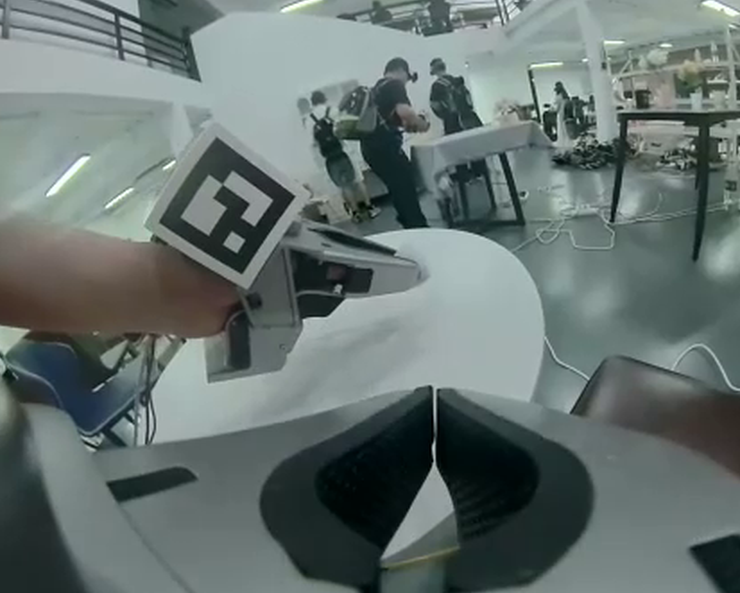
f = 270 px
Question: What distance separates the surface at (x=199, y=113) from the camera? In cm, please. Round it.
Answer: About 390 cm

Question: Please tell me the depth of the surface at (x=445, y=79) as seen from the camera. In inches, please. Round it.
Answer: About 117 in

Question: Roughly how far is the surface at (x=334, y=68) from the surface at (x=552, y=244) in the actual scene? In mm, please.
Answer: About 4240 mm

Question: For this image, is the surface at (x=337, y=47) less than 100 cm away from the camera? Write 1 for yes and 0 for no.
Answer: 0

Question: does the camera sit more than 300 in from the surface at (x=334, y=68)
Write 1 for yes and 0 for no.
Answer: 0

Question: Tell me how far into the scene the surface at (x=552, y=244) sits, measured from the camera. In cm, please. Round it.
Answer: About 153 cm

